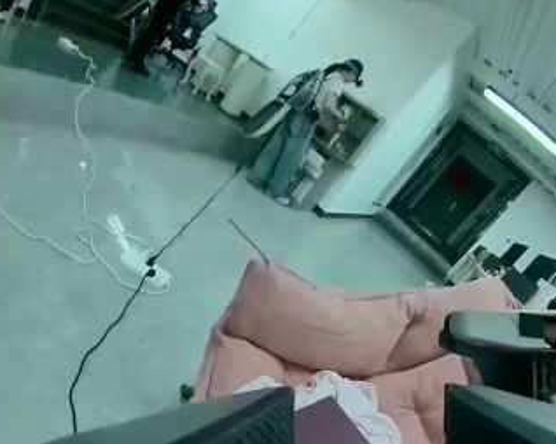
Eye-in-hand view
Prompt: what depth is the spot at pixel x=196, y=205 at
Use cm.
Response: Roughly 201.8 cm.

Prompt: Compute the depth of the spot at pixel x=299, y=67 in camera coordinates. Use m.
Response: Depth: 3.553 m.

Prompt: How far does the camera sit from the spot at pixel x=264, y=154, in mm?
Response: 2863 mm.

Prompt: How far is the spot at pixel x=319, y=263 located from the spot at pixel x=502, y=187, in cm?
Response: It's about 438.9 cm.

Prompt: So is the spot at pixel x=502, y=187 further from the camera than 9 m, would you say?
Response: Nope.

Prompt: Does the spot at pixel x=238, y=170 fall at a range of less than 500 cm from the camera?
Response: Yep.

